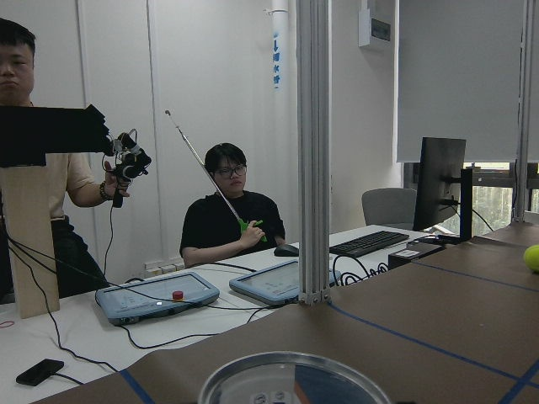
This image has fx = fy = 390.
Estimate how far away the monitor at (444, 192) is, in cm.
147.1
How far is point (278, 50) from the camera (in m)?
2.732
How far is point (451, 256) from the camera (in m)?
1.127
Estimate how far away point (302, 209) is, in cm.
77.5
